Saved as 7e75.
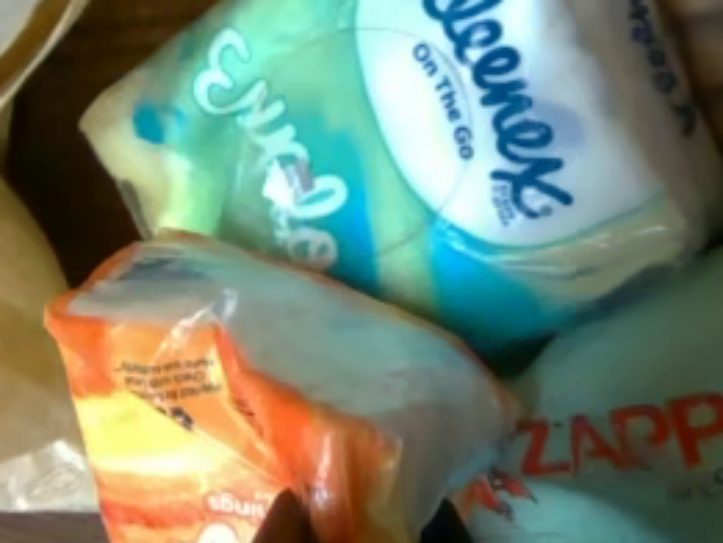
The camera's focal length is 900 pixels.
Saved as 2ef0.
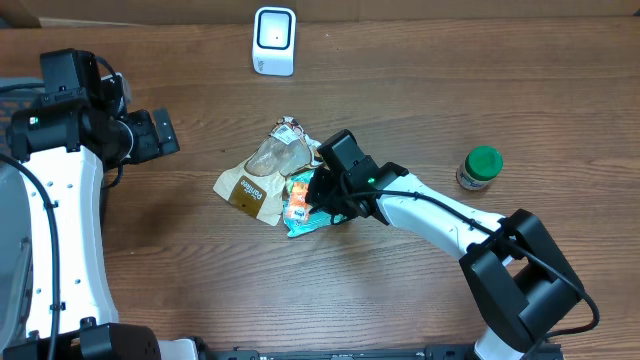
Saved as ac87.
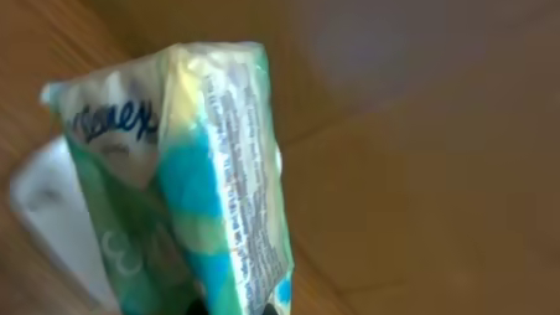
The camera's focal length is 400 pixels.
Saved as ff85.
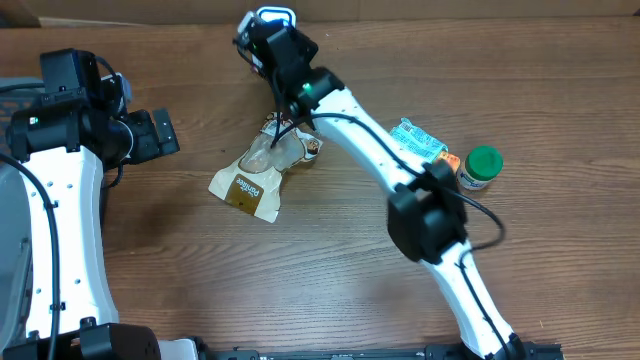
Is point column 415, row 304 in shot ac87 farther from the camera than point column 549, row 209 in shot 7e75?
yes
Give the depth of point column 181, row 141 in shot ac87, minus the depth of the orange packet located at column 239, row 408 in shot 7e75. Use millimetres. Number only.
-26
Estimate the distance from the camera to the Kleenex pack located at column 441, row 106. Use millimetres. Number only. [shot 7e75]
92
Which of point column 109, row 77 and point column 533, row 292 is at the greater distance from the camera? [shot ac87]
point column 533, row 292
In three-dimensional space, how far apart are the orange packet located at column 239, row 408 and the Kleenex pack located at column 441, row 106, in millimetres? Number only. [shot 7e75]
37
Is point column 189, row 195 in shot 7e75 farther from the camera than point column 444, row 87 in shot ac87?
no
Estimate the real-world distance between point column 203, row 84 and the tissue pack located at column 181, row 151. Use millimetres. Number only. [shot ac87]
12
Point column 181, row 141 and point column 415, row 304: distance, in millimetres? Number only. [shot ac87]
322
